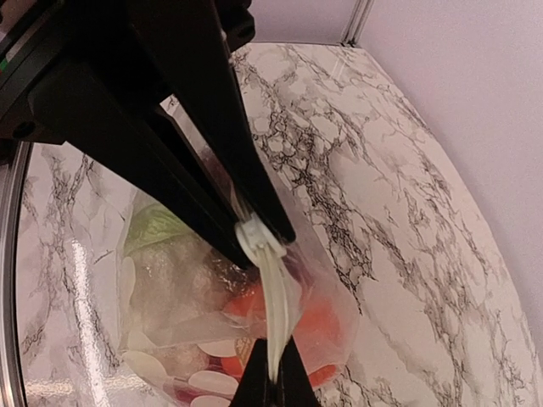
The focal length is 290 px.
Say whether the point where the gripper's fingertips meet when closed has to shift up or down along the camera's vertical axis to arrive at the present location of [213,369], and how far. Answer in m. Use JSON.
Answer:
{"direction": "down", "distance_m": 0.028}

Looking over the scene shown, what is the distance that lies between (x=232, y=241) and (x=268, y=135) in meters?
0.35

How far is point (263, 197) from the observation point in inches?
3.10

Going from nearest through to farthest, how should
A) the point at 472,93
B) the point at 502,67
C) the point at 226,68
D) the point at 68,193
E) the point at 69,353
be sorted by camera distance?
the point at 226,68 < the point at 69,353 < the point at 68,193 < the point at 502,67 < the point at 472,93

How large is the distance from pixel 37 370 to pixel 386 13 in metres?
0.89

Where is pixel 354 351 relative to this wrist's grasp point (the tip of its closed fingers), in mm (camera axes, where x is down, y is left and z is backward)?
(112, -97, -187)

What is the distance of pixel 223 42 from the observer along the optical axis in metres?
0.06

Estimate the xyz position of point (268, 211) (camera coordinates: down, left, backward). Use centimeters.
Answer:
(0.3, -0.1, -8.0)

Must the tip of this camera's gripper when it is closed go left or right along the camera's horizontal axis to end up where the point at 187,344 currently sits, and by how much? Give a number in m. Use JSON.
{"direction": "left", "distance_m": 0.036}

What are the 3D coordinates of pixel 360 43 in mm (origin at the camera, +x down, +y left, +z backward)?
(-417, -253, -670)

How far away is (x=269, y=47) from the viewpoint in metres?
0.55

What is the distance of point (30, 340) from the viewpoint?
0.22 m

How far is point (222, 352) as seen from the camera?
0.384 feet

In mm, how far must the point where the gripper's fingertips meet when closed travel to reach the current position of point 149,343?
64

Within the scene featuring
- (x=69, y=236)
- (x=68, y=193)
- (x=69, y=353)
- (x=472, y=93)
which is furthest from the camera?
(x=472, y=93)

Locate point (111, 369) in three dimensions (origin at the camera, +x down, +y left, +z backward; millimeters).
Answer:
(167, 152, -230)

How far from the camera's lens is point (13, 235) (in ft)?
0.89

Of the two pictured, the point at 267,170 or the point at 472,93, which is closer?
the point at 267,170

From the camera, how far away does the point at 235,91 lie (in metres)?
0.07

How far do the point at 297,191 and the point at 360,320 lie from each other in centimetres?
17.9

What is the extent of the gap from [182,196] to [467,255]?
0.46m

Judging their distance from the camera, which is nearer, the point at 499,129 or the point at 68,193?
the point at 68,193

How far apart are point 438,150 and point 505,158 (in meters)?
0.14

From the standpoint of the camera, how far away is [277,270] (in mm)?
80

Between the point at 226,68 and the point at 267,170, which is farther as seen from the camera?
the point at 267,170

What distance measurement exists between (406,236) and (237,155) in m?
0.36

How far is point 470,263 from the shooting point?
1.199ft
